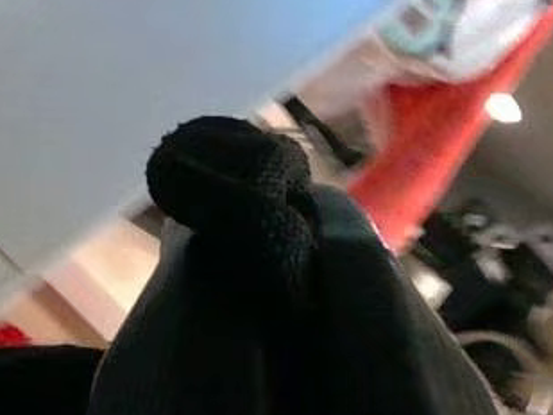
1. depth check: the cloth at (x=228, y=183) vs the point at (x=287, y=40), which is farther
the point at (x=287, y=40)
2. depth check: the point at (x=333, y=306) vs the point at (x=2, y=240), which is farther
the point at (x=2, y=240)
3. depth check: the point at (x=204, y=219) vs the point at (x=22, y=61), which is farther
the point at (x=22, y=61)
4. Estimate the camera's range to the point at (x=278, y=2). A rough figure will do. Spell it out.
thirty-four centimetres
